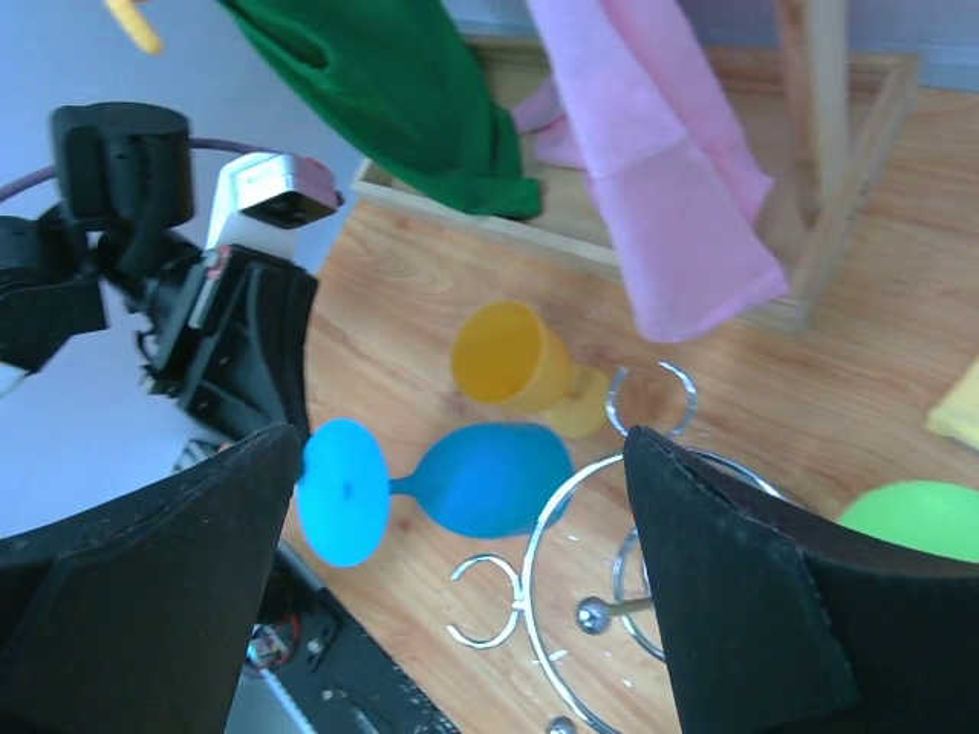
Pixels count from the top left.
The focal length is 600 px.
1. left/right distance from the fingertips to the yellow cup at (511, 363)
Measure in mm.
29 millimeters right
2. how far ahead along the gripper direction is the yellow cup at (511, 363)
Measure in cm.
25 centimeters
